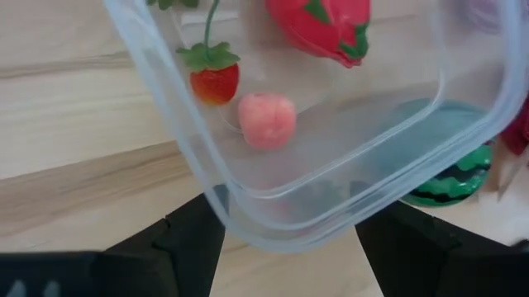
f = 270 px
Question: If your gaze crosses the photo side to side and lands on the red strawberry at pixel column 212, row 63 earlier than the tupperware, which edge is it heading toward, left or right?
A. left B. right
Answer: B.

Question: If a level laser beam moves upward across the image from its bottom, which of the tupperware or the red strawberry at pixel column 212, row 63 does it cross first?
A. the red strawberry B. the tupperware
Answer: B.

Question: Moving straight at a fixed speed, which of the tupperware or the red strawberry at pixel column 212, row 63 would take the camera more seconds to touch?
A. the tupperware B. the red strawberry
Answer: A.

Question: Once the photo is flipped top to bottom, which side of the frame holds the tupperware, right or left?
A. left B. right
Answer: B.

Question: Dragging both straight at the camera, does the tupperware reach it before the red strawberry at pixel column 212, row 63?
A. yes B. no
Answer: B.

